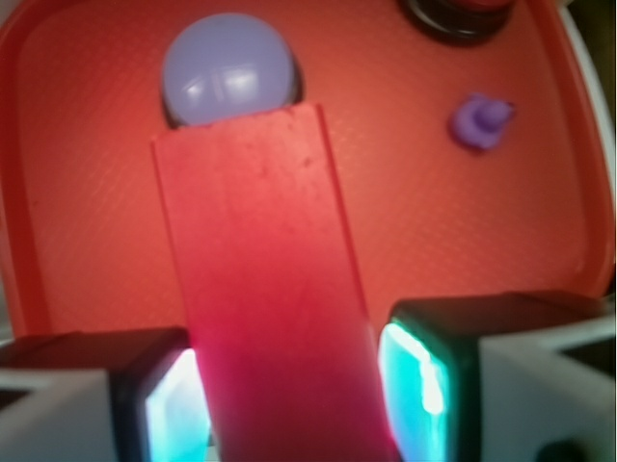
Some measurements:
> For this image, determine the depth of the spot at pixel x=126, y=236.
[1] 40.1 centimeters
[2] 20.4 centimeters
2
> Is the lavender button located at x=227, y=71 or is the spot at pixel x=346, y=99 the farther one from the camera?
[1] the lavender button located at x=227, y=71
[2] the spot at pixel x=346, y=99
2
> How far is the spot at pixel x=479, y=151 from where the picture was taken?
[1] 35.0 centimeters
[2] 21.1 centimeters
2
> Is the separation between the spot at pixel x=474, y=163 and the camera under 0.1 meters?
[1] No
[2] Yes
1
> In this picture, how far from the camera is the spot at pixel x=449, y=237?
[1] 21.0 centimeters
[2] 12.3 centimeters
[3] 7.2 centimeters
1
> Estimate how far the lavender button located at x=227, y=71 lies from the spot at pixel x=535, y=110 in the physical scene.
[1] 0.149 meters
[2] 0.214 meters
2
